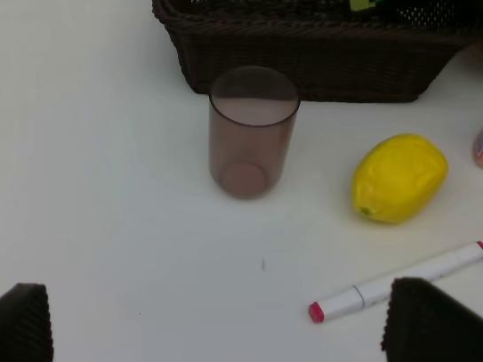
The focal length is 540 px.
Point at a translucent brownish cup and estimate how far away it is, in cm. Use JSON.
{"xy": [254, 100], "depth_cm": 39.8}
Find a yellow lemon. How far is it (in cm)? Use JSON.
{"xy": [397, 179], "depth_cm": 40.7}
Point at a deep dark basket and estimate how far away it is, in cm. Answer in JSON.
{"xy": [270, 8], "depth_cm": 62.0}
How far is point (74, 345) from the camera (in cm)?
37.1
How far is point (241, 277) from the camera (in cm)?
40.8
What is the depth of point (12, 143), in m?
0.491
